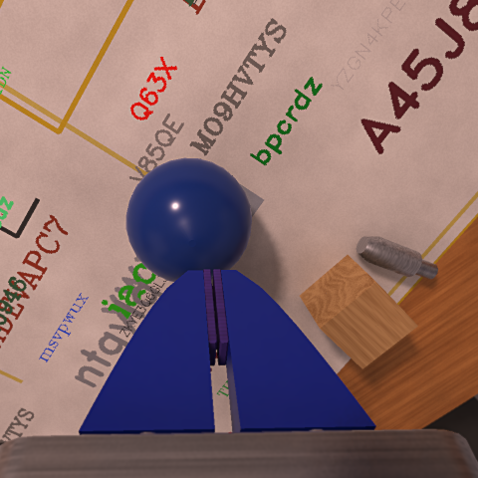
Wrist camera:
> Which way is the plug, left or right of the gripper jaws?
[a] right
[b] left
[a]
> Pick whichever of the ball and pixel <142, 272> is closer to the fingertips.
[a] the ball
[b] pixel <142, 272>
[a]
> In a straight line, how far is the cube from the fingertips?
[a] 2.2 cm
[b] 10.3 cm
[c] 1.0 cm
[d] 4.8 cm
[b]
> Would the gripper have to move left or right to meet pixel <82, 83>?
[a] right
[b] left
[b]
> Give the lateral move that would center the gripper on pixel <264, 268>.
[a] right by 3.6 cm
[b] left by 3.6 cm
[a]
